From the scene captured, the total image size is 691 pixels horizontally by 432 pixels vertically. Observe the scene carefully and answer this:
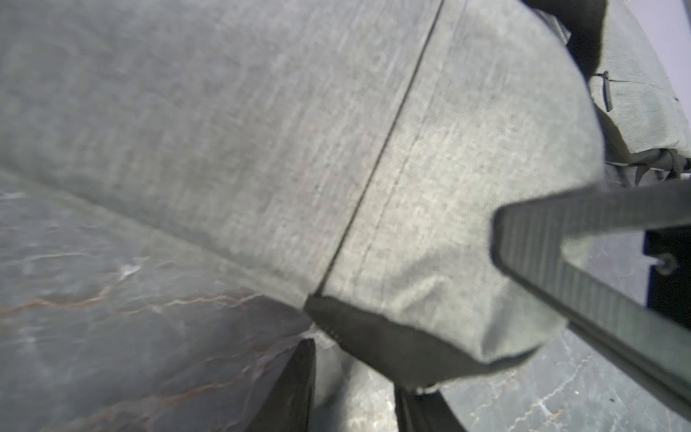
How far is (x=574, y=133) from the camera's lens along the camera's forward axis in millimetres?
81

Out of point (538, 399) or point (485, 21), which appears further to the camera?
point (538, 399)

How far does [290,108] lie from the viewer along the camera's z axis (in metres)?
0.071

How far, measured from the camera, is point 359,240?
7.1 centimetres

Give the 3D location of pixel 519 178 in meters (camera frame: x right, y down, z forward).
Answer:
(0.051, -0.010, 0.072)

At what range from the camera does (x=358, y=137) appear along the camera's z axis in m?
0.073

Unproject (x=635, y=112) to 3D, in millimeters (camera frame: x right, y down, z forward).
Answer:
(269, -90, 225)

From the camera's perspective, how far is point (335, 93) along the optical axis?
7.3cm

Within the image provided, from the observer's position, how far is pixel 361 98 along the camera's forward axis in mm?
74

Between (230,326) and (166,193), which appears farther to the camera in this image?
(230,326)

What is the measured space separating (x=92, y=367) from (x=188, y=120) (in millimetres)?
76

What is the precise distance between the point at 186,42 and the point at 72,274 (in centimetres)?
7.7

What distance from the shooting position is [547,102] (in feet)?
0.265

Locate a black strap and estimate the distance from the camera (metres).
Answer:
(615, 141), 0.207 metres

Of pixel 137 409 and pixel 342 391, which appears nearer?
pixel 137 409

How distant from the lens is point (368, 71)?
2.94 inches

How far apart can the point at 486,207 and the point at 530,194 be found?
0.047 ft

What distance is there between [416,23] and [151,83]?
0.080 meters
